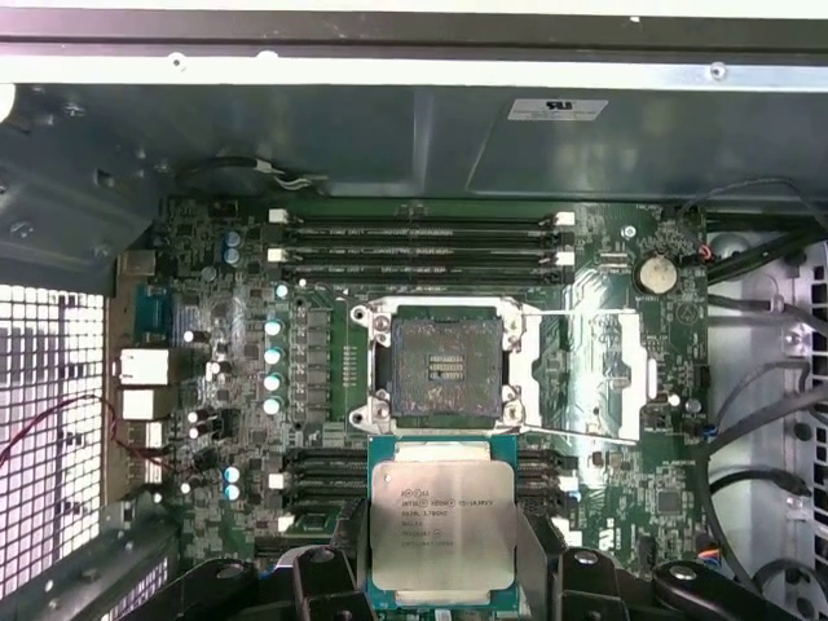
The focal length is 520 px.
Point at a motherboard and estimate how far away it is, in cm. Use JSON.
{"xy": [343, 322], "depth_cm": 27.7}
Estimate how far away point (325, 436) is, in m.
0.28
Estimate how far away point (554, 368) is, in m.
0.28
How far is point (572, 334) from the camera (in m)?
0.28
